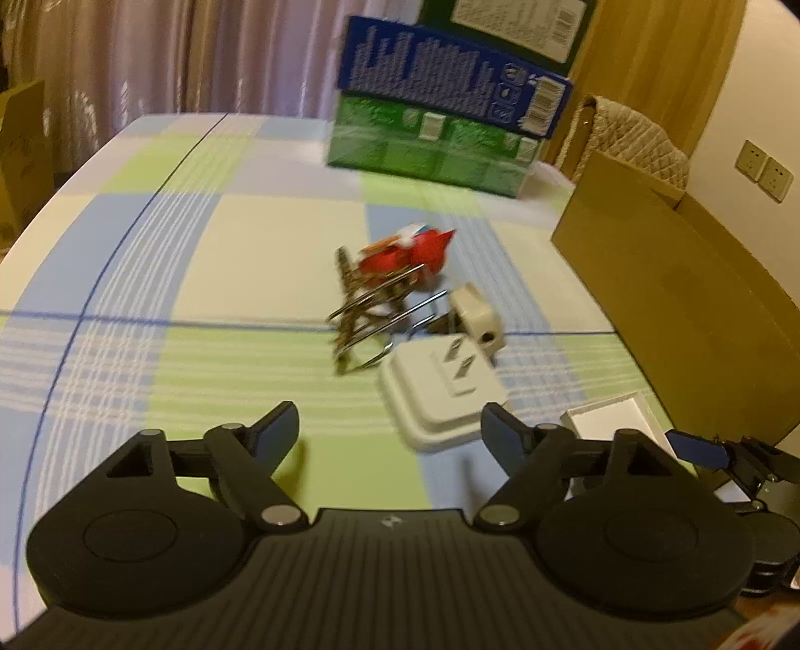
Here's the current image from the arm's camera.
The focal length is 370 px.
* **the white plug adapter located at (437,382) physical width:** 6 cm
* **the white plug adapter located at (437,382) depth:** 20 cm
